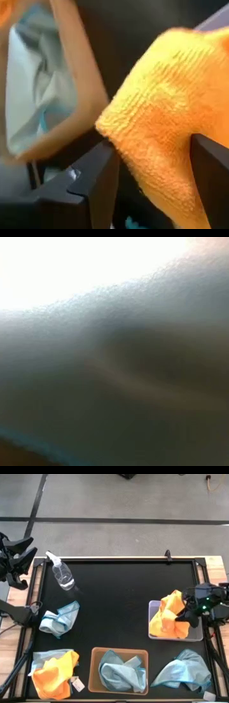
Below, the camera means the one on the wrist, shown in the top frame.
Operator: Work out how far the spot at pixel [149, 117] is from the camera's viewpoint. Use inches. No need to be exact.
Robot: 4 inches
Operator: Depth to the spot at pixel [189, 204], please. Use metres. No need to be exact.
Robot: 0.10 metres
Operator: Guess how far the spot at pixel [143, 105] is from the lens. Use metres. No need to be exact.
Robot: 0.10 metres
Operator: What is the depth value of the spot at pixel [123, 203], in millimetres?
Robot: 299 millimetres
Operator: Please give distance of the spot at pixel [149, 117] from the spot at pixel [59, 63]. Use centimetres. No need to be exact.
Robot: 25 centimetres
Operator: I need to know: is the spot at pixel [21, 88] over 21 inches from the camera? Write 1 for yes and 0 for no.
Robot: 0
